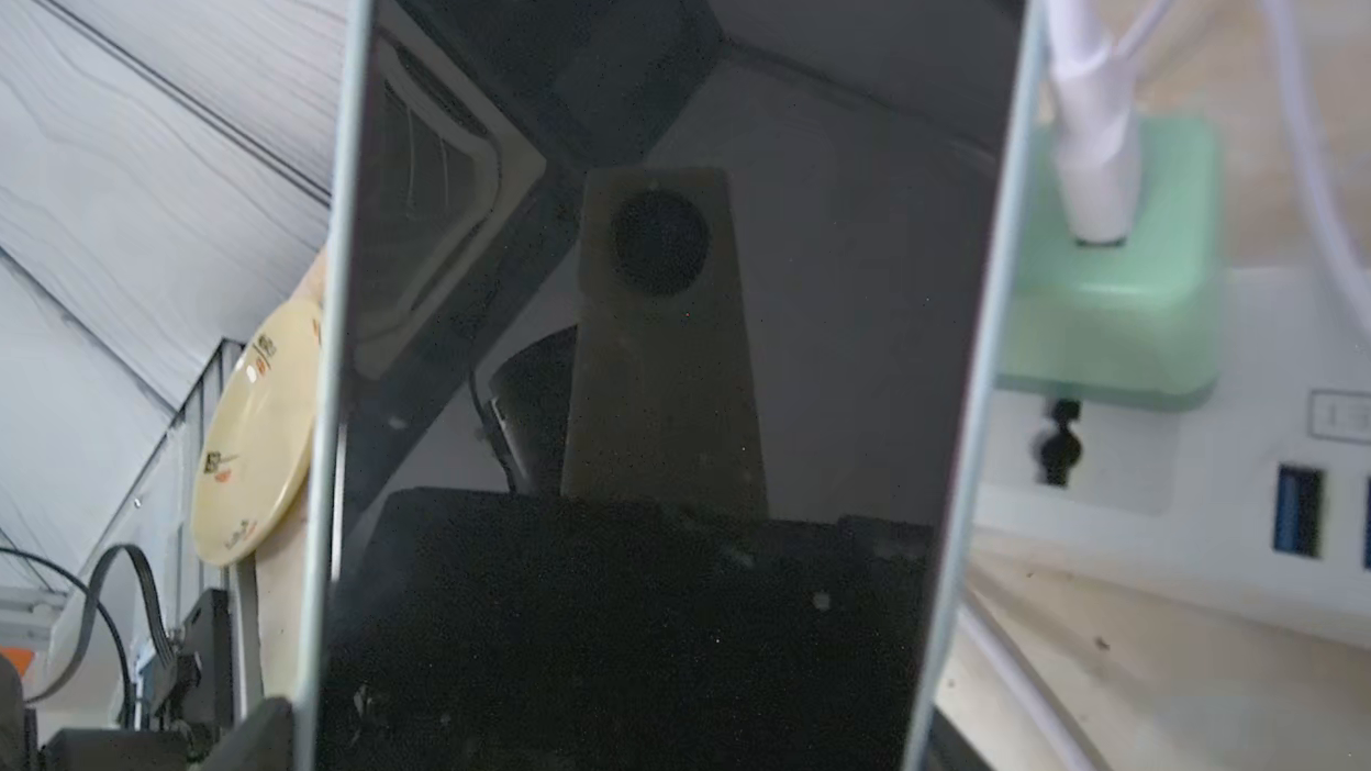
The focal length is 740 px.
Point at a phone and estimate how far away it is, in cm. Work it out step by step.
Pixel: (672, 274)
Opposite edges: (328, 320), (990, 381)
Apparent size = sqrt((990 - 328)^2 + (381 - 320)^2) = 665 px
Physical size: about 6.5 cm
Depth = focal length * physical size / apparent size = 740 * 6.5 / 665 = 7.2 cm
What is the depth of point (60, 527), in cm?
59.8
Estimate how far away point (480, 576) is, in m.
0.075
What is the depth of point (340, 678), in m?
0.075
